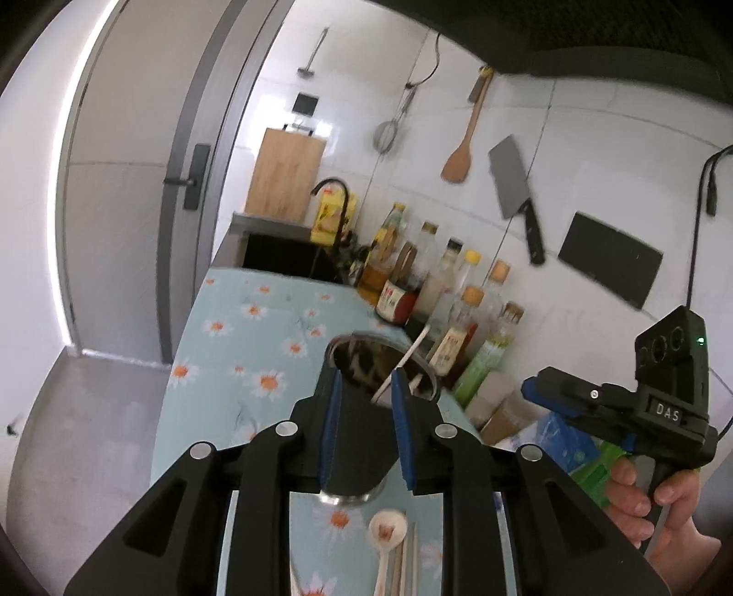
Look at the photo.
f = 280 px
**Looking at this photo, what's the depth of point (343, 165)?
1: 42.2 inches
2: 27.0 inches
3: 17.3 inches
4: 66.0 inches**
1: 42.2 inches

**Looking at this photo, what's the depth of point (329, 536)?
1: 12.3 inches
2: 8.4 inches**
2: 8.4 inches

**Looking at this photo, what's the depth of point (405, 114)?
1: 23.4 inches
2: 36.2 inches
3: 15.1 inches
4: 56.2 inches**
2: 36.2 inches

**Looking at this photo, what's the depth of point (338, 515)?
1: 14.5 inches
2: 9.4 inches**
2: 9.4 inches

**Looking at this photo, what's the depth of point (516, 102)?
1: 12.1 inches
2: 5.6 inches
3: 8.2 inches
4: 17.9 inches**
4: 17.9 inches

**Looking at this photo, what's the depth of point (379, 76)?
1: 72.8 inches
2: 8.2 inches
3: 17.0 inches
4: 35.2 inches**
4: 35.2 inches

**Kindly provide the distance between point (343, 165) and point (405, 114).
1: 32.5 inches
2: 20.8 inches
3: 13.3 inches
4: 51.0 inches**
3: 13.3 inches

